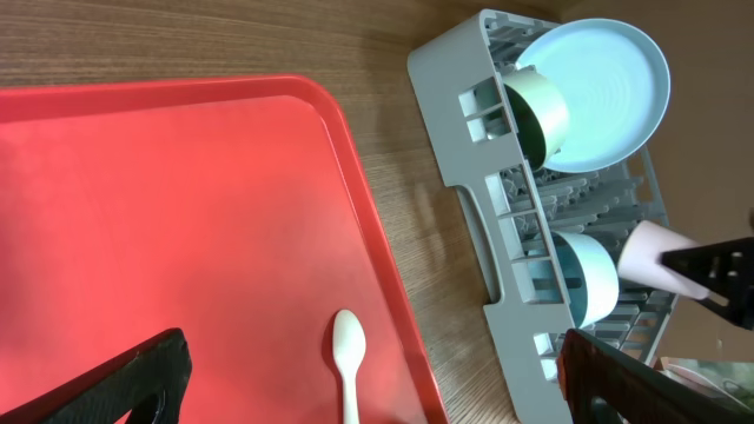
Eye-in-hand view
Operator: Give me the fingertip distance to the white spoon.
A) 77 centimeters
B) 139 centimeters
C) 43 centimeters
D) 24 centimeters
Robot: D)
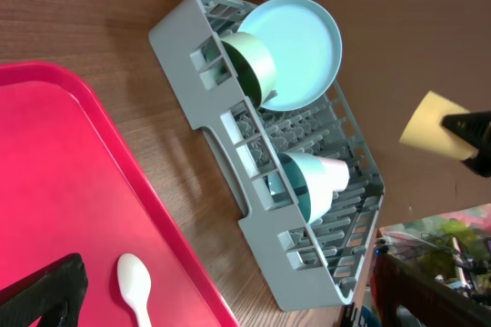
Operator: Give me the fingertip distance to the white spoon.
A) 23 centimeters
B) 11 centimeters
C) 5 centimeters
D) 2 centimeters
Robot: A)
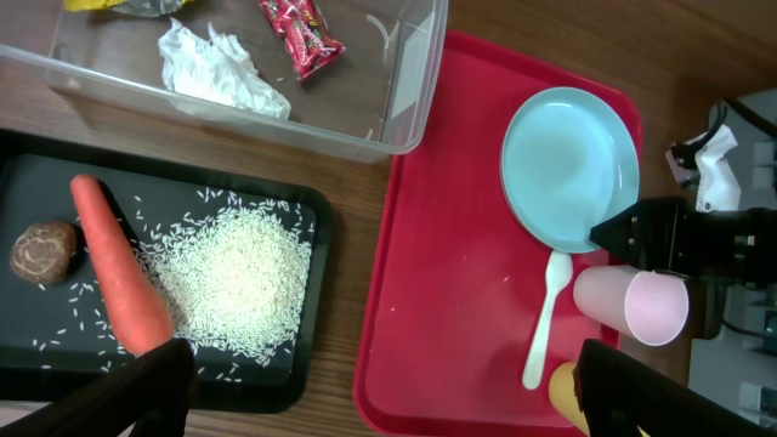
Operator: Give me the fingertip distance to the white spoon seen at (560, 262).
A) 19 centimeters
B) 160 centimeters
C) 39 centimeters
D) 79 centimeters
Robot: C)
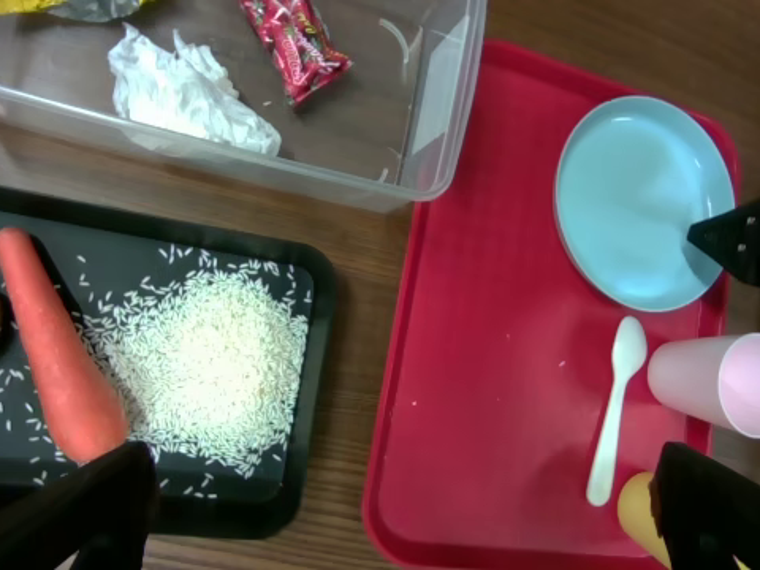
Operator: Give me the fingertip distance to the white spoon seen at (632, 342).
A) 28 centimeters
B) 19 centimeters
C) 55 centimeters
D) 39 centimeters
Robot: D)
